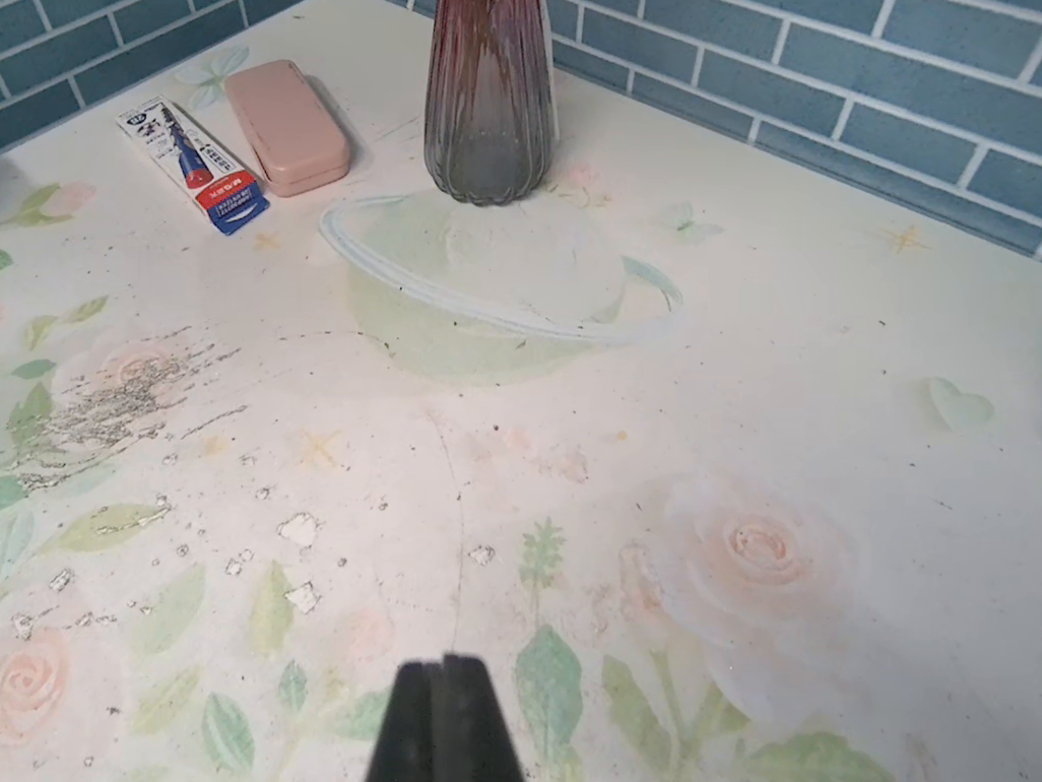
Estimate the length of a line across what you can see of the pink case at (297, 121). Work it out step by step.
Actual span ≈ 7.0 cm
Opposite edges: (250, 142), (326, 109)
Span in pixels = √((326 - 250)² + (142 - 109)²) = 83 px
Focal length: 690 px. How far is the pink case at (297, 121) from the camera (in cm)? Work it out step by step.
Distance from the camera = focal length × actual span / span in pixels = 690 × 7.0 / 83 = 58.2 cm
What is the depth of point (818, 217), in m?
0.510
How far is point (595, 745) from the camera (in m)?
0.300
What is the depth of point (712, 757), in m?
0.295
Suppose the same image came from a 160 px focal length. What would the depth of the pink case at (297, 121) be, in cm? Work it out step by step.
Distance from the camera = focal length × actual span / span in pixels = 160 × 7.0 / 83 = 13.5 cm
